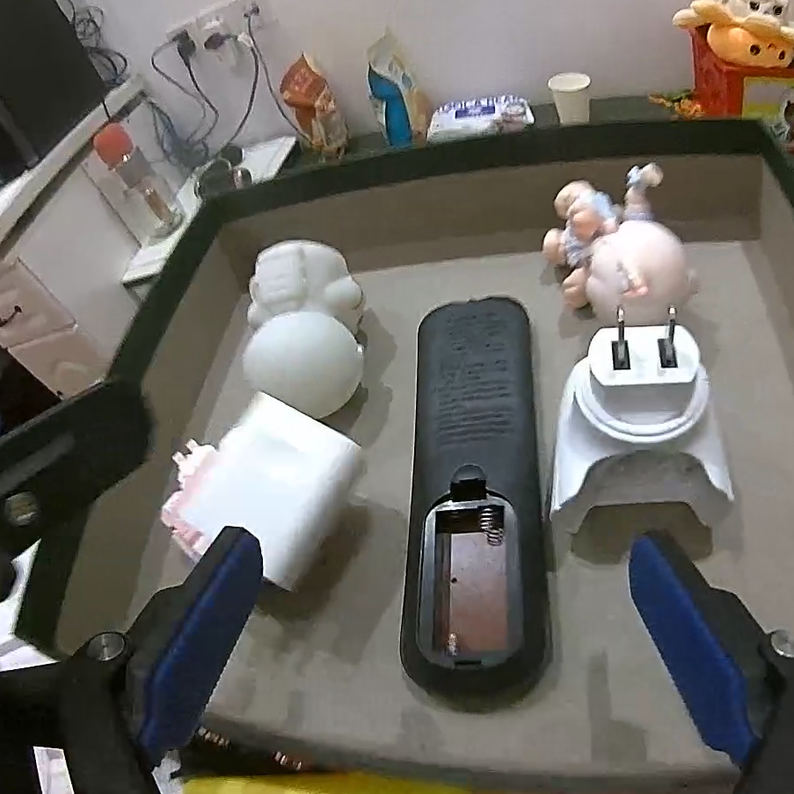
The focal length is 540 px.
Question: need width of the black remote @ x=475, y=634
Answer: 4 centimetres

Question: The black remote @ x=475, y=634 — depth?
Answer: 15 centimetres

